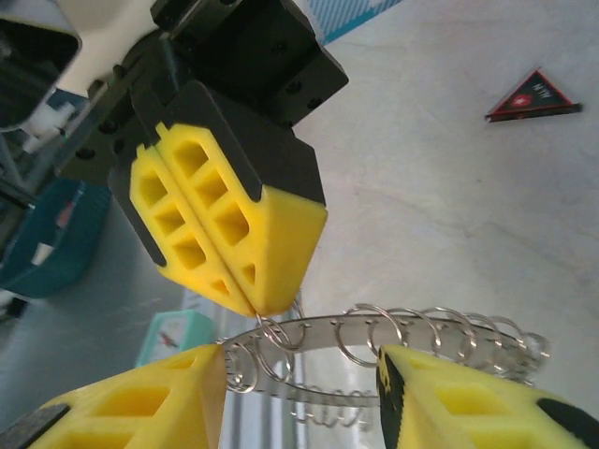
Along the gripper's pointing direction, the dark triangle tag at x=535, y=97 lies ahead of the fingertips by 263 mm.
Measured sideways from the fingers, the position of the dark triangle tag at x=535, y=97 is 204 mm to the right.
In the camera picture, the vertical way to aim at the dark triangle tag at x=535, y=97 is up.
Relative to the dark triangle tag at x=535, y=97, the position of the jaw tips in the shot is lower.
